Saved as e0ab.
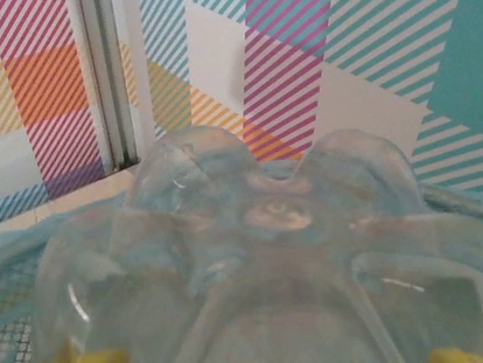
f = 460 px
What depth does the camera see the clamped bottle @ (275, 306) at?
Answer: 6.9 cm, roughly.
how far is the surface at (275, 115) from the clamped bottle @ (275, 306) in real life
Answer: They're about 34.3 cm apart.
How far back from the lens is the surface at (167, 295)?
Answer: That's 7.5 cm.
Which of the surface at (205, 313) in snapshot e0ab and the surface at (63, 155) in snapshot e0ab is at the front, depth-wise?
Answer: I'd say the surface at (205, 313) in snapshot e0ab.
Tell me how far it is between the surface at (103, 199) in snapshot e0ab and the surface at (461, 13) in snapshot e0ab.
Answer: The distance is about 47.2 cm.
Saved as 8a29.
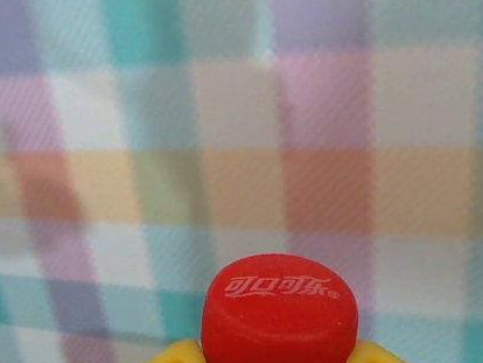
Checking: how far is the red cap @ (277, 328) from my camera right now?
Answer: That's 7.6 cm.
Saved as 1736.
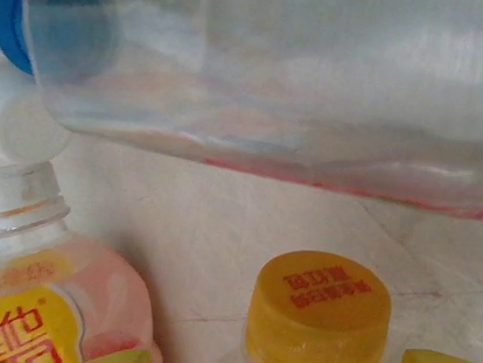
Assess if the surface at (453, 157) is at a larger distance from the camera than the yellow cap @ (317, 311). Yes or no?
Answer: Yes
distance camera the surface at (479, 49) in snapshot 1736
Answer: Its depth is about 9.6 cm.
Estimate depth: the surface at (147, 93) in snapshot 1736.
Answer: Around 16.3 cm.
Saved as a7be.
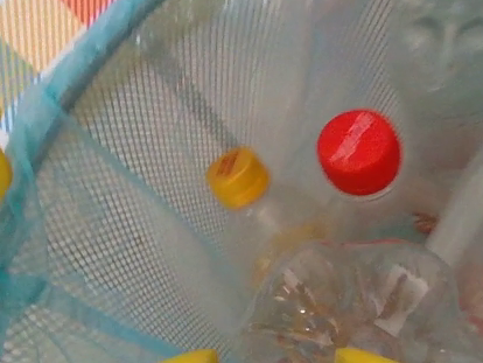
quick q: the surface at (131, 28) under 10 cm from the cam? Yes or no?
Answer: No
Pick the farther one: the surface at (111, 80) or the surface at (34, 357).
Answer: That would be the surface at (111, 80).
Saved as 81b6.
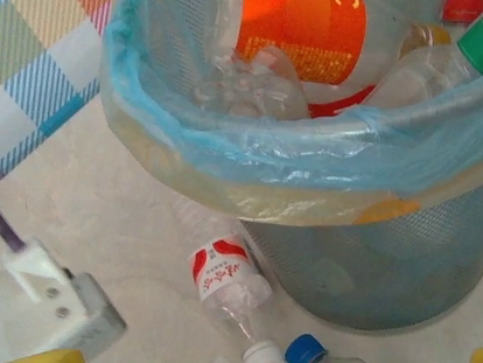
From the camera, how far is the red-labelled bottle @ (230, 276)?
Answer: Depth: 39.6 cm.
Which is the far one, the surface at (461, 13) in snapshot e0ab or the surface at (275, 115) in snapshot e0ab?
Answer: The surface at (275, 115) in snapshot e0ab, I'd say.
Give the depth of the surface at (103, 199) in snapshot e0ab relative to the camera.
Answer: I'd estimate 59.5 cm.
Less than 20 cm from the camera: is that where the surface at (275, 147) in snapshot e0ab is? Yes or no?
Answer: No
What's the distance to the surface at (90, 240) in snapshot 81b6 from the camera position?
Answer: Estimated at 55.4 cm.
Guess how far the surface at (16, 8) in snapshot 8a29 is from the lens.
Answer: Looks like 50.9 cm.
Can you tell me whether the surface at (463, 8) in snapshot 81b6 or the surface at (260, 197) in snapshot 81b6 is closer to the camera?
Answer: The surface at (260, 197) in snapshot 81b6, I think.
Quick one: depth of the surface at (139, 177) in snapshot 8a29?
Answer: Depth: 51.9 cm.
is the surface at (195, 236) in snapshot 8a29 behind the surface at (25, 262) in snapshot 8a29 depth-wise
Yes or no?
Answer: No
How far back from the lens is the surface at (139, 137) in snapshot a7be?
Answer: Around 20.8 cm.
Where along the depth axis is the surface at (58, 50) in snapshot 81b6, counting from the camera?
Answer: Depth: 74.4 cm.
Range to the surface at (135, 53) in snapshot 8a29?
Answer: 47.5 cm from the camera.
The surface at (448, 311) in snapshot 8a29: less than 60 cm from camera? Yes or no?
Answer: Yes
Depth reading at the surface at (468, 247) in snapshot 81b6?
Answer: Roughly 29.4 cm from the viewpoint.
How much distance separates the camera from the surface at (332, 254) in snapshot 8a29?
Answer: Somewhere near 46.3 cm.
